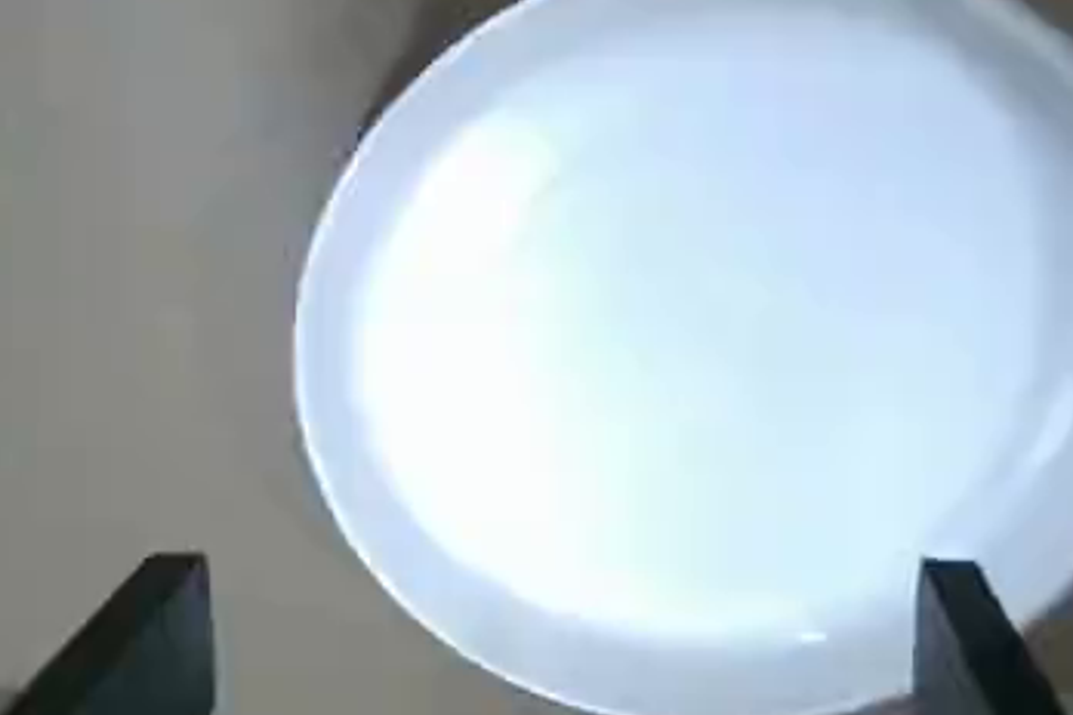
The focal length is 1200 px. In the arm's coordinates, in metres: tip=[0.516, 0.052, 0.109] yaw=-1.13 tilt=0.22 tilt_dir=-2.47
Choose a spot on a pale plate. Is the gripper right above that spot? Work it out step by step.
Pale plate: pixel (744, 331)
Going straight down, the gripper lands at: (578, 260)
Error right in the picture ≈ 0.036 m
Error up in the picture ≈ -0.018 m
Picture right, in the arm's axes = (cos(yaw), sin(yaw)) = (cos(-1.13), sin(-1.13)) = (0.427, -0.904)
Picture up, in the arm's axes = (-sin(yaw), cos(yaw)) = (0.904, 0.427)
Move = error right · picture right + error up · picture up = 0.036 · (0.427, -0.904) + (-0.018) · (0.904, 0.427) = (-0.001, -0.040) m
Goal = tip + move = (0.516, 0.052) + (-0.001, -0.040) = (0.515, 0.012) m
Length of the move = √((-0.001)² + (-0.040)²) = 0.040 m
Lined up (within 0.02 m)? 0.040 ≥ 0.02, so no
